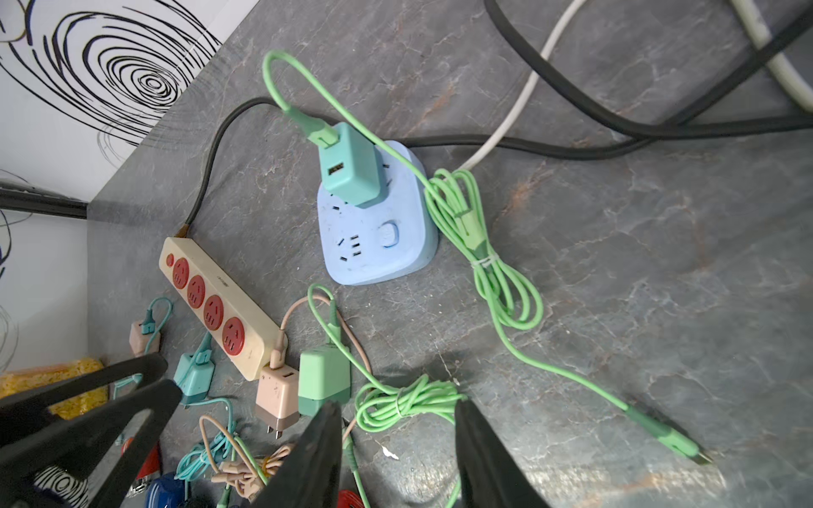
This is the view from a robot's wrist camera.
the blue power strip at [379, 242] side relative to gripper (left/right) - Left
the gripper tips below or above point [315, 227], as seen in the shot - Below
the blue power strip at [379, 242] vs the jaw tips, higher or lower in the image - Higher
